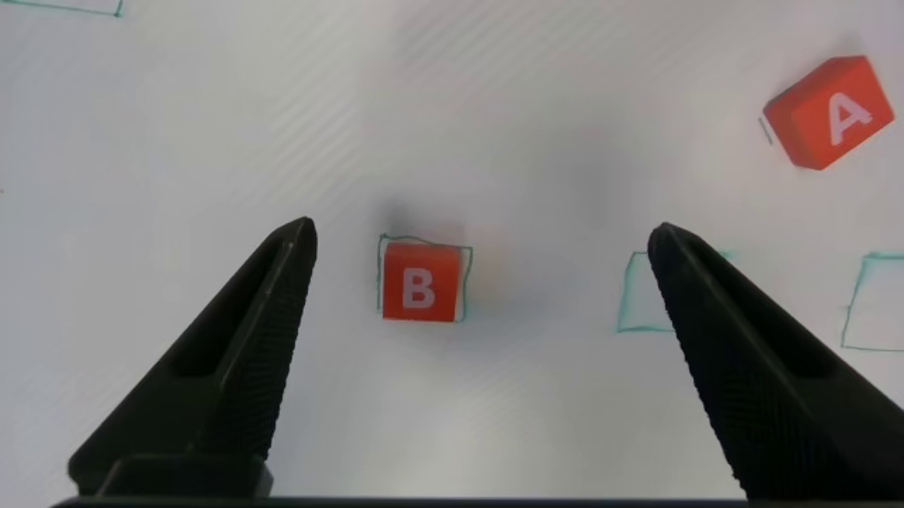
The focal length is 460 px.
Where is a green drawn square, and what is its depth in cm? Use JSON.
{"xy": [387, 239], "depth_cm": 19.3}
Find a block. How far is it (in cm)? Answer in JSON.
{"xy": [829, 112], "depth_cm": 16.6}
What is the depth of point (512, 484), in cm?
24.1
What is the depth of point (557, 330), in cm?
21.1
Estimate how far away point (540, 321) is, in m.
0.209
